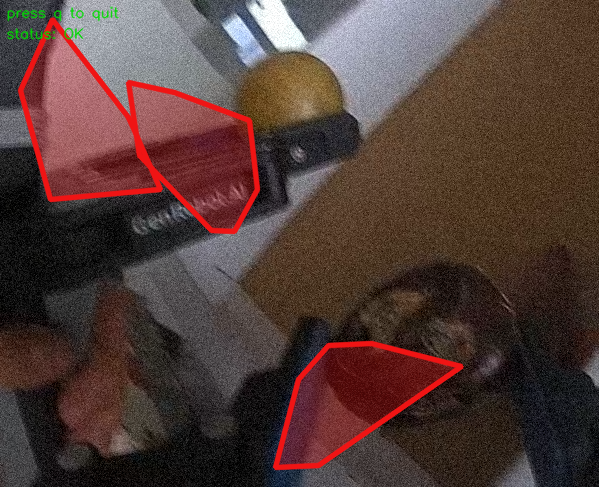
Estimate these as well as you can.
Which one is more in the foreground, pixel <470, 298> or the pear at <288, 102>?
It looks like pixel <470, 298> is nearer.
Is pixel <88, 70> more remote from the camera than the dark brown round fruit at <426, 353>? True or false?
True
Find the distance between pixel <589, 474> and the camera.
2.4 inches or so.
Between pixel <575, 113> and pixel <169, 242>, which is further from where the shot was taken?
pixel <575, 113>
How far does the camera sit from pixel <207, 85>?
I'd estimate 80.3 inches.
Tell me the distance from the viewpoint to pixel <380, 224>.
Estimated at 13.2 inches.
